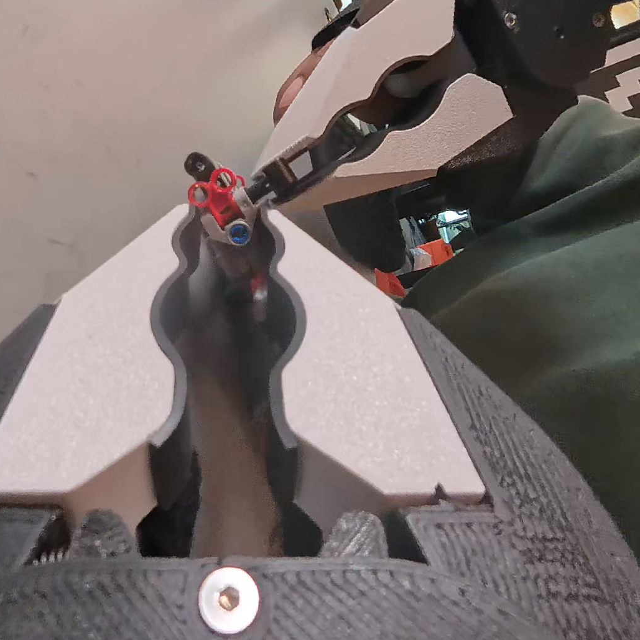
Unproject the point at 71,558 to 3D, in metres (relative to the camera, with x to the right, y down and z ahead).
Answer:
(-0.029, 0.027, 0.057)

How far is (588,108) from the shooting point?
397 mm

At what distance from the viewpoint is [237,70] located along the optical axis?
0.891 ft

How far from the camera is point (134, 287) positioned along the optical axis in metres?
0.10

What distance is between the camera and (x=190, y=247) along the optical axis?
11.8 cm

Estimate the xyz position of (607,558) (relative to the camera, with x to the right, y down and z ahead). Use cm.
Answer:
(3.2, 2.6, 6.9)

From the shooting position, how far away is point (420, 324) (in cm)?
9.7

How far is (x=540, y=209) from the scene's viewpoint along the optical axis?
0.38m

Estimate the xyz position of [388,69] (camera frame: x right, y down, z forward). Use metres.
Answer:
(0.024, -0.093, 0.180)

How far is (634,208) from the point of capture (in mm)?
338

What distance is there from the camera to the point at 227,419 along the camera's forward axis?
0.18 m

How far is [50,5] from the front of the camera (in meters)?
0.14
